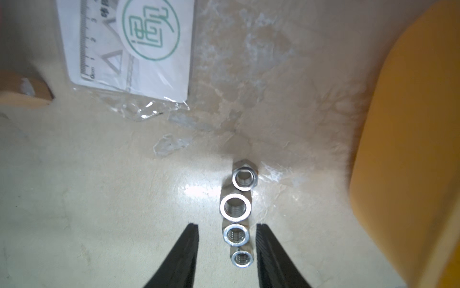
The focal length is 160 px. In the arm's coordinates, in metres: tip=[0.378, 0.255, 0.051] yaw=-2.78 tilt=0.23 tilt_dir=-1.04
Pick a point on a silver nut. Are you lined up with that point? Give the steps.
Silver nut: pixel (235, 231)
Going straight down, the gripper lands at: (229, 203)
Offset right in the picture: about 0.005 m
Offset up in the picture: about -0.030 m
Picture right, in the arm's axes = (cos(yaw), sin(yaw)) = (cos(-2.78), sin(-2.78)) = (-0.935, -0.354)
Picture up, in the arm's axes = (-sin(yaw), cos(yaw)) = (0.354, -0.935)
Move = offset right * picture right + offset up * picture up = 0.005 * (-0.935, -0.354) + (-0.030) * (0.354, -0.935) = (-0.015, 0.026) m
New position = tip + move = (0.378, 0.255) + (-0.015, 0.026) = (0.363, 0.281) m
Distance to move = sqrt((-0.015)^2 + 0.026^2) = 0.030 m
Lined up (within 0.02 m)? 0.030 >= 0.02, so no
